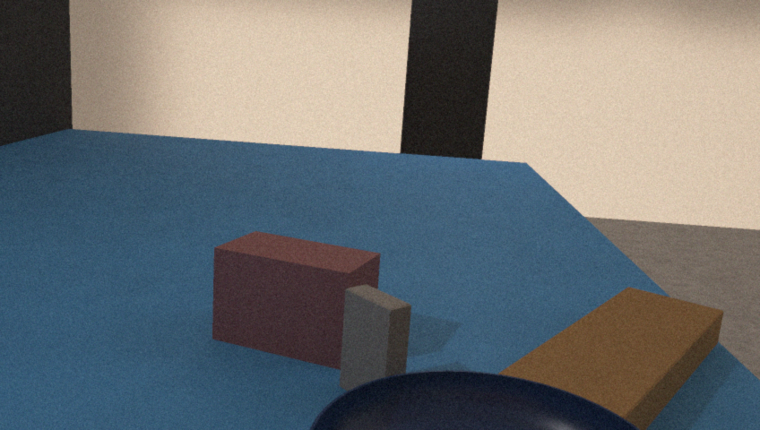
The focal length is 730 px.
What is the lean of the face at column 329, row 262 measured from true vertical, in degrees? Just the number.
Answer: 90
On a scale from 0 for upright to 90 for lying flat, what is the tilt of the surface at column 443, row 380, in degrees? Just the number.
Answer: 7
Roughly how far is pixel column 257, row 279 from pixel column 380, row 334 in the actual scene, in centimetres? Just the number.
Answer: 9
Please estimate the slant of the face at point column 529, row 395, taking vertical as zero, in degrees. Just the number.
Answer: 13
